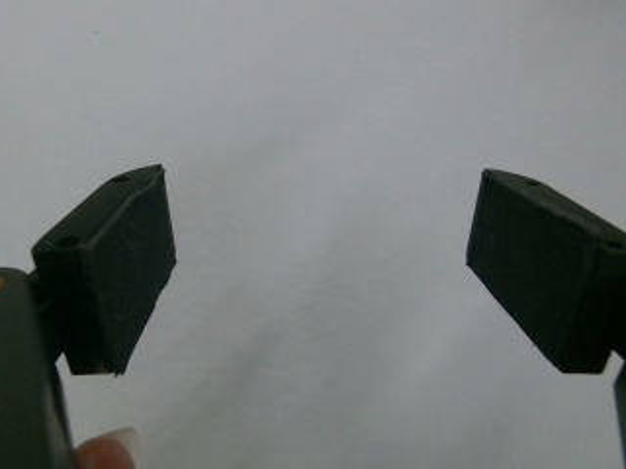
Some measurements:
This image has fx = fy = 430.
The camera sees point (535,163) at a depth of 197 mm.
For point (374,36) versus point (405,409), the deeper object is point (374,36).
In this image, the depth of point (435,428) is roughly 144 mm.
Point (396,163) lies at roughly 195 mm from the camera.
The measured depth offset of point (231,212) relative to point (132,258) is 95 mm.
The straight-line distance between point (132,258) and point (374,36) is 198 mm.
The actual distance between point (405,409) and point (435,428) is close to 11 mm.
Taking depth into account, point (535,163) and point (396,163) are 64 mm apart.
